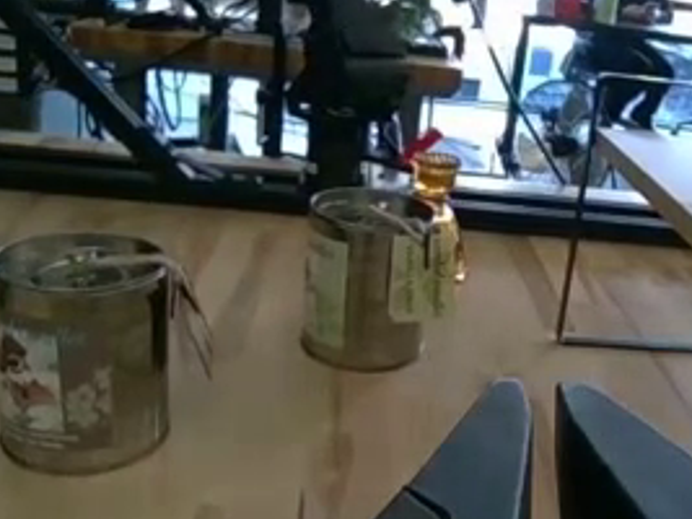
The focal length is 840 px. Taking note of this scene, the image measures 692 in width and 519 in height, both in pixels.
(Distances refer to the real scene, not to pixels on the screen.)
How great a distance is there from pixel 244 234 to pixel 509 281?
0.718 ft

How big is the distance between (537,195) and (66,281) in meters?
0.532

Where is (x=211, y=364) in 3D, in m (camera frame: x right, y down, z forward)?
(-0.075, 0.061, 0.503)

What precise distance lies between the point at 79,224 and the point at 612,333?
424 mm

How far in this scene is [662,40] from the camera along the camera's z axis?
3.423 m

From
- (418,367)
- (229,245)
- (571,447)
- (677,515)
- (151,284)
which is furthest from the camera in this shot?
(229,245)

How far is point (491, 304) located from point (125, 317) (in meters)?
0.304

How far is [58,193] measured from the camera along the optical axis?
2.523 feet

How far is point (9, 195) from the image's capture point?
0.753 metres

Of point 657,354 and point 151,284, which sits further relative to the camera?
point 657,354

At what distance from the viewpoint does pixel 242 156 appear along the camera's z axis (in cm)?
83.2

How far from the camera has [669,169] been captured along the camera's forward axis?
1.400ft

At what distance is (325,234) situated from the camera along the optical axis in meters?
0.491

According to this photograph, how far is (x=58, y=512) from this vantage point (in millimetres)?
374

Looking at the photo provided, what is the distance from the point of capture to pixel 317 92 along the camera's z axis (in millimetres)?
702

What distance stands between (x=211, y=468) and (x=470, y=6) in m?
0.408

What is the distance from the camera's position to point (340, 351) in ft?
1.650

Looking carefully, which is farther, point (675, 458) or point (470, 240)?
point (470, 240)

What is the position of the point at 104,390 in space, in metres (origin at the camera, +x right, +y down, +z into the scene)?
(-0.103, 0.058, 0.387)

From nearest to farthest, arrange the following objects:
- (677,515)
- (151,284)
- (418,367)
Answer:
(677,515), (151,284), (418,367)

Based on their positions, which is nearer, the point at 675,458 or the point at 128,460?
the point at 675,458

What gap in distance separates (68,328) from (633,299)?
0.430 meters

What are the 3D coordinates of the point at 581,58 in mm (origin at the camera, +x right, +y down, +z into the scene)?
(1000, -850, 3479)
